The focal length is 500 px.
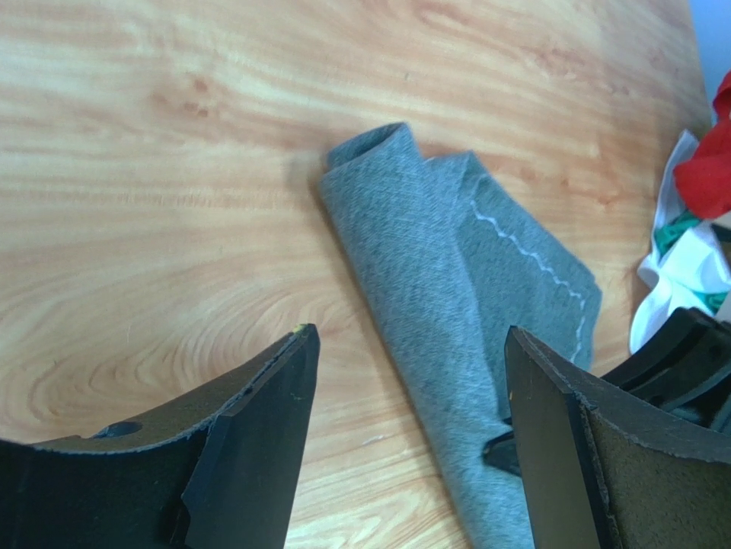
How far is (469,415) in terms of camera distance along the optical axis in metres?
0.231

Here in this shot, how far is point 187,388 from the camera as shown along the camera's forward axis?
191 mm

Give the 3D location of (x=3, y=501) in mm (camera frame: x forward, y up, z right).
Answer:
(43, -19, -30)

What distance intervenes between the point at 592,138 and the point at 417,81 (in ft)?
0.670

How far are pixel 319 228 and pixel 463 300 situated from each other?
2.98 inches

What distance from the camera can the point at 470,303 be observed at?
0.237 meters

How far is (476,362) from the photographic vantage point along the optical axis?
23.2 centimetres

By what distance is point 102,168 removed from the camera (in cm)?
18.6

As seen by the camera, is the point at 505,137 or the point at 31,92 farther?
the point at 505,137

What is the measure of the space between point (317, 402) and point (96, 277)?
100 mm

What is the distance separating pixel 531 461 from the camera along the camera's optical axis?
4.44 inches

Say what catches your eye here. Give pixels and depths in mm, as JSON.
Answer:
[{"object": "orange-brown wood-grain table", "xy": [90, 171], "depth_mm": 184}, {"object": "dark grey felt-like napkin", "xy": [422, 264], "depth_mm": 222}]

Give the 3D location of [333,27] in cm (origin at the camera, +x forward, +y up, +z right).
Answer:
(25.9, 12.8, -1.6)

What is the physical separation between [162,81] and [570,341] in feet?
0.956

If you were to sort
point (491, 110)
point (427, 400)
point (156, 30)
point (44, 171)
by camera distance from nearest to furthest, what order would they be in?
1. point (44, 171)
2. point (156, 30)
3. point (427, 400)
4. point (491, 110)

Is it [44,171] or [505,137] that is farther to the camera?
[505,137]

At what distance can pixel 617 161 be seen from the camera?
0.433m

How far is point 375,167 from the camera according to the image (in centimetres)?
21.4
